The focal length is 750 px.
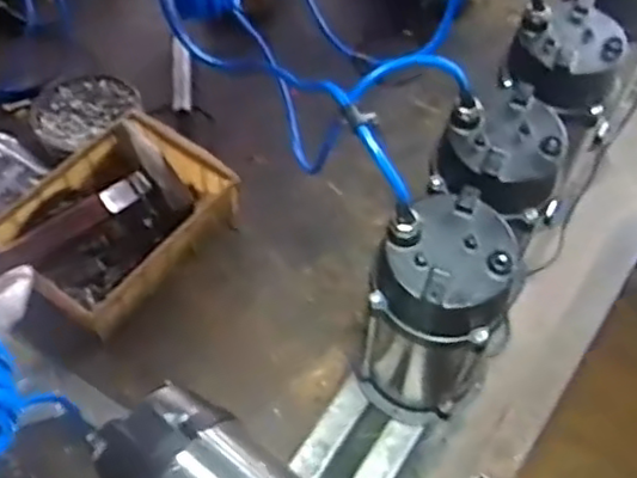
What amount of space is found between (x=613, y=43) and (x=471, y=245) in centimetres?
29.5

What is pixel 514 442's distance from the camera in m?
0.771

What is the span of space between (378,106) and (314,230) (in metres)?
0.195

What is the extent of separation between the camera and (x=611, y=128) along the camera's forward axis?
98.2 centimetres

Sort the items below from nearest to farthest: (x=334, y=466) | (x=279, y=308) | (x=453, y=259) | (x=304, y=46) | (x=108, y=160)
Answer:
(x=453, y=259) < (x=334, y=466) < (x=279, y=308) < (x=108, y=160) < (x=304, y=46)

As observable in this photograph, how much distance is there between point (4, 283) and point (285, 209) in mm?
362

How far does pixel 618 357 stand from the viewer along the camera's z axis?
0.980 m

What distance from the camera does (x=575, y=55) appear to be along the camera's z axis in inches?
28.85

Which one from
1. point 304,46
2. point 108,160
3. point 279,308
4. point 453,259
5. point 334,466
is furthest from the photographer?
point 304,46

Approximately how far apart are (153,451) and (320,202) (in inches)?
15.94

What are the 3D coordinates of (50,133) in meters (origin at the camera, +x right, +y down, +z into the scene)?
(-0.338, -0.134, 0.964)

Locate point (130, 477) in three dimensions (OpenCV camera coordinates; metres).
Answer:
(-0.163, 0.207, 0.661)

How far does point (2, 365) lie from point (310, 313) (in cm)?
45.8

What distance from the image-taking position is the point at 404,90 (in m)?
1.021

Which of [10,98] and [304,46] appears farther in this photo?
[304,46]

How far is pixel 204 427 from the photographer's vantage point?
67.5 cm

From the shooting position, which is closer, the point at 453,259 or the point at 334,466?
the point at 453,259

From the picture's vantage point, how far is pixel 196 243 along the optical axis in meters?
0.888

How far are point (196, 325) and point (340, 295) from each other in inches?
6.57

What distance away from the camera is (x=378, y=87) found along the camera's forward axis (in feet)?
3.329

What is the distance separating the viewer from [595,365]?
3.232ft

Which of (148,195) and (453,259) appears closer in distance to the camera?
(453,259)

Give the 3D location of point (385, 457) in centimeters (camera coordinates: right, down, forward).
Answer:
(6.9, 22.4, 77.3)
